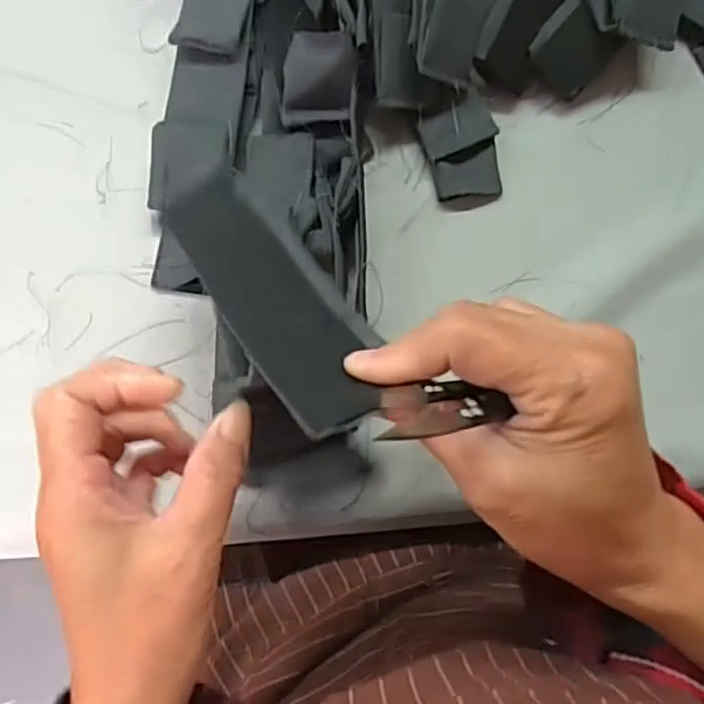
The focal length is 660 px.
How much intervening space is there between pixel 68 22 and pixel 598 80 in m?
0.348

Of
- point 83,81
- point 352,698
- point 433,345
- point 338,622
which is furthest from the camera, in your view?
point 83,81

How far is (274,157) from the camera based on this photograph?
396 millimetres

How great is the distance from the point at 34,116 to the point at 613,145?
1.204ft

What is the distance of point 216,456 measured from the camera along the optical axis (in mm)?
236

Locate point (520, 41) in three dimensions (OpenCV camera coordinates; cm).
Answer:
(10.5, -19.3, 41.1)

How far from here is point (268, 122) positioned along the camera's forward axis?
0.405 meters

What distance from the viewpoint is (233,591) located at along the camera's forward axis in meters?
0.423

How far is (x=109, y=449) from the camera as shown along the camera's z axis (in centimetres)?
27.4

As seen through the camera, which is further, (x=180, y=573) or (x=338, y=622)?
(x=338, y=622)

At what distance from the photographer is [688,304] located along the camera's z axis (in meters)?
0.394

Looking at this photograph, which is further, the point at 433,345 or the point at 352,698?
the point at 352,698

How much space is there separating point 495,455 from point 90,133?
13.51 inches

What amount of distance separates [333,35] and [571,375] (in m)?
0.275

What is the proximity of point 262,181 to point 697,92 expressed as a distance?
29.5 cm

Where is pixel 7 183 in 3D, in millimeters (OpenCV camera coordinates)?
(-213, -104, 409)

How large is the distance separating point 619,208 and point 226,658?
362mm

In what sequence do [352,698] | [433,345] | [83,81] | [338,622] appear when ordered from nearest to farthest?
[433,345] < [352,698] < [338,622] < [83,81]

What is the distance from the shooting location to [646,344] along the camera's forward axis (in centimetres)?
39.6

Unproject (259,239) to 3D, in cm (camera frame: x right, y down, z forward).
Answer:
(-4.1, -5.0, 29.3)

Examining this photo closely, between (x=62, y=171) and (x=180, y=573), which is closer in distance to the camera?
(x=180, y=573)

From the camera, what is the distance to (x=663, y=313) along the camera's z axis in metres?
0.395

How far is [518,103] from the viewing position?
43.1 centimetres
